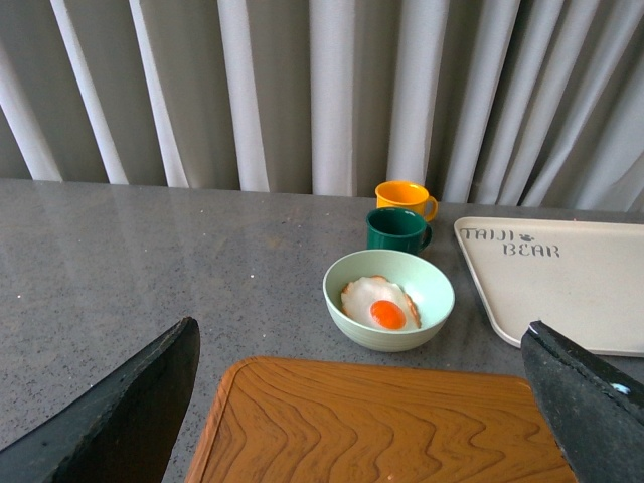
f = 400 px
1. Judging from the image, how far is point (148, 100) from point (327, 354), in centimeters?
The actual distance between point (148, 100) and point (327, 354) is close to 54.5 cm.
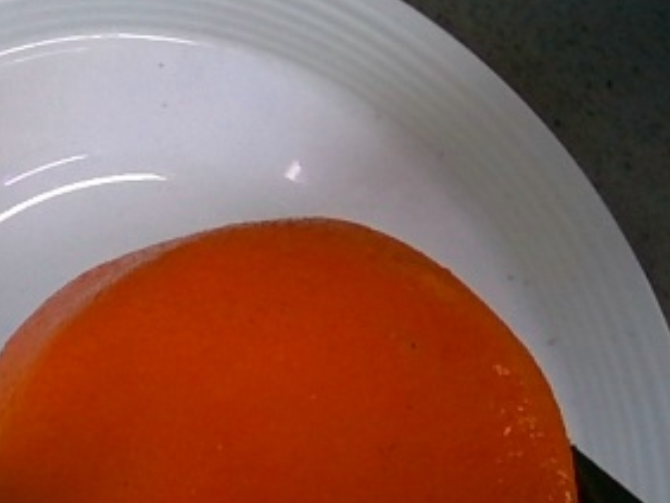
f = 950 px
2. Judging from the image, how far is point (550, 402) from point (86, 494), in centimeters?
The actual distance between point (550, 402) and point (86, 494) is close to 4.6 cm.
